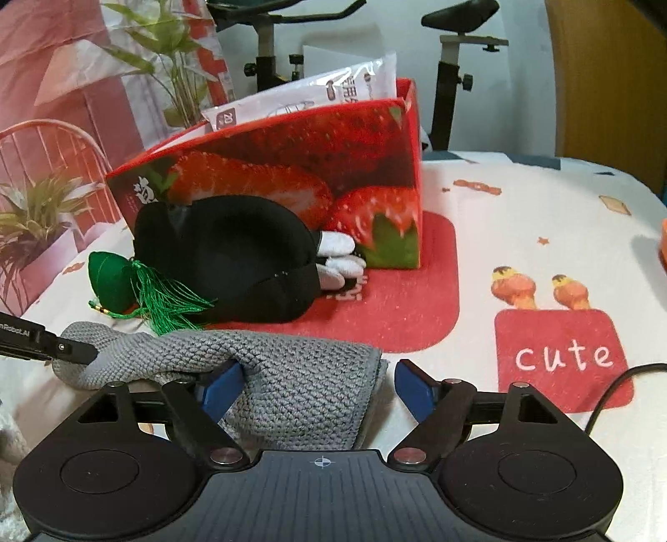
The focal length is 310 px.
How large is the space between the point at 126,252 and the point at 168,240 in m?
0.234

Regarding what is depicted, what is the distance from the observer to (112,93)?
45.2 centimetres

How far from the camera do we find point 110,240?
0.466m

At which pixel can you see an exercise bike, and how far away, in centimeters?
(455, 63), 62.7 centimeters

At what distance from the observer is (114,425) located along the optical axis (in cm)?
6.2

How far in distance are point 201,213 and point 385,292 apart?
14.4 cm

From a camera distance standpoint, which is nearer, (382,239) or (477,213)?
(382,239)

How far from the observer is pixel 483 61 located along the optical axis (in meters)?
0.761

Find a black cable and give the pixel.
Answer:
(617, 384)

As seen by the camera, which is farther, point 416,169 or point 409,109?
point 416,169

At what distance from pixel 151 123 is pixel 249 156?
59.1 centimetres

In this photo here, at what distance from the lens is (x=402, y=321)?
196 millimetres

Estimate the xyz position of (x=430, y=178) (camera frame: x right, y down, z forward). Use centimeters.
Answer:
(13.6, -14.0, 35.3)

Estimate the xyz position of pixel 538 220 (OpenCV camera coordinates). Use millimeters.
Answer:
(209, -68, 241)

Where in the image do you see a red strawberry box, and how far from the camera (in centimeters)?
(292,146), 18.8 centimeters

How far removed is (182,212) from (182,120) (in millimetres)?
625

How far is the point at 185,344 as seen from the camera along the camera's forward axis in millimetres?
152

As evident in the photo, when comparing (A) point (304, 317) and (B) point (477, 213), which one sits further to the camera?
(B) point (477, 213)

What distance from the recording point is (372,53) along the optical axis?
2.897 feet

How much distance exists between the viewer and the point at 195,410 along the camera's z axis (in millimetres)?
79
